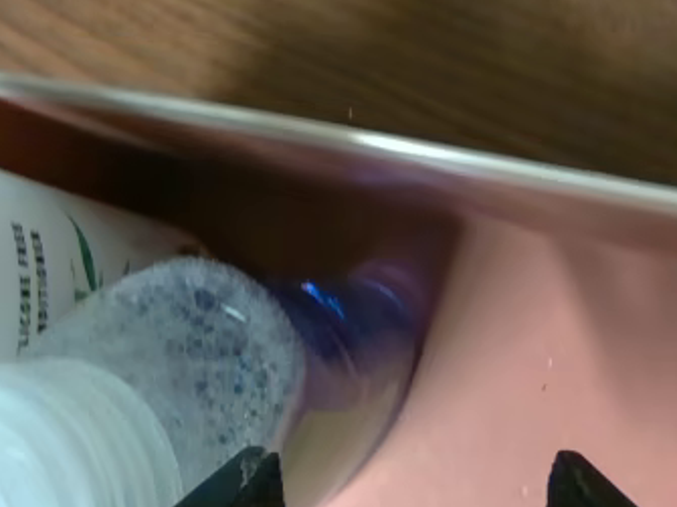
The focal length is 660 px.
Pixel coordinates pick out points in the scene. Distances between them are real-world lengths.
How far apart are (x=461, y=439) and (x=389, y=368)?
0.031 m

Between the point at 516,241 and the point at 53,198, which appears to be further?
the point at 516,241

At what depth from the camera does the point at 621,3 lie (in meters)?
0.183

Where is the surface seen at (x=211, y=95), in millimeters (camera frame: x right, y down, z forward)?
(-41, -52, 222)

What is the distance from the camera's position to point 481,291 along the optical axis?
188 mm

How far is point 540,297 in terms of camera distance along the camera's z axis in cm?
18.2

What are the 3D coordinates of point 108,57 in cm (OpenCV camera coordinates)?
(-7.8, -6.7, 23.5)

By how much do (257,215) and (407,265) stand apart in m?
0.051

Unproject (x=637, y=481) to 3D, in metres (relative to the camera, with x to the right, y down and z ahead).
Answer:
(0.082, 0.062, 0.170)

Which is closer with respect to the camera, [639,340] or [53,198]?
[53,198]

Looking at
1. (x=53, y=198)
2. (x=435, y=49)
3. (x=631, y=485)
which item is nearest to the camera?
(x=53, y=198)

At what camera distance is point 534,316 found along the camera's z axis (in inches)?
7.19

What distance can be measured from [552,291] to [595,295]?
12 mm

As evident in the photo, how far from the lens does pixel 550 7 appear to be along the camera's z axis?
0.621ft

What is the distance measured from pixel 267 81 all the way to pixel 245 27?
0.021 meters

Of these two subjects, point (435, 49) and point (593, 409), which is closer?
point (593, 409)

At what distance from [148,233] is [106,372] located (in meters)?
0.058

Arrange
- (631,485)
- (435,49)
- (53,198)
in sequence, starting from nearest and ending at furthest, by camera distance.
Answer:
(53,198), (631,485), (435,49)

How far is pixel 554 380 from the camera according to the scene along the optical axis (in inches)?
7.07

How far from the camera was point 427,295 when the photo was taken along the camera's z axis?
19.3cm

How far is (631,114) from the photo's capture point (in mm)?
179

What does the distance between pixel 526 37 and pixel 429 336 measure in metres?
0.093

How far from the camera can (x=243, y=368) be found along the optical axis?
0.132m
